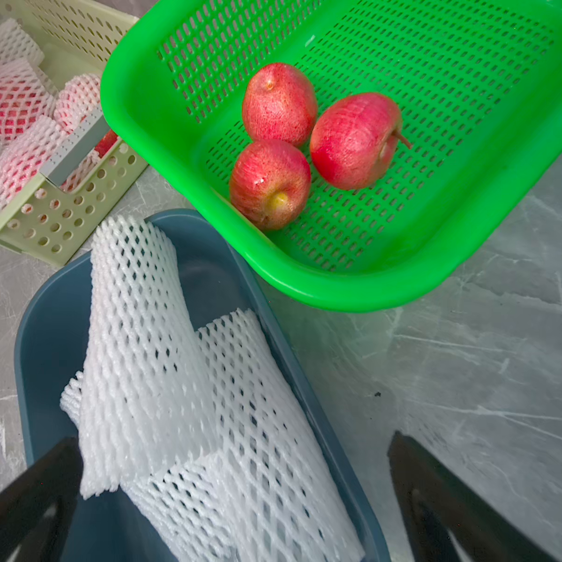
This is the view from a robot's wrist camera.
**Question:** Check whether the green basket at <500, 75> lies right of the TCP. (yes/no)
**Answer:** Yes.

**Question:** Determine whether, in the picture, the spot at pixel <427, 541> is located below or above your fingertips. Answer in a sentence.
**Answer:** In the picture, the spot at pixel <427, 541> is below the fingertips.

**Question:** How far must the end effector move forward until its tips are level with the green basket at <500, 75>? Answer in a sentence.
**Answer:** Along the gripper's pointing direction, the green basket at <500, 75> lies ahead of the fingertips by 242 mm.

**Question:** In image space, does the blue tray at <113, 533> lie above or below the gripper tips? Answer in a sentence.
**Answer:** The blue tray at <113, 533> appears below the gripper tips in the image.

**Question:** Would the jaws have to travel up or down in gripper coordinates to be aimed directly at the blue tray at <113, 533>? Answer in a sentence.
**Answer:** To aim directly at the blue tray at <113, 533>, the end effector must shift, in its own frame, down.

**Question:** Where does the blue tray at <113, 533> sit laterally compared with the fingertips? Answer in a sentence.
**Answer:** The arm's lateral step to align the jaws with the blue tray is 82 mm to the left.

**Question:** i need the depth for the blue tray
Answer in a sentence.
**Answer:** The blue tray is at a depth of 207 mm.

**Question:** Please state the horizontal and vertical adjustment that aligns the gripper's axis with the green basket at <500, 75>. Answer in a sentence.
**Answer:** To center the green basket at <500, 75> on the tool axis, the gripper moves 217 mm to the right and 109 mm up.

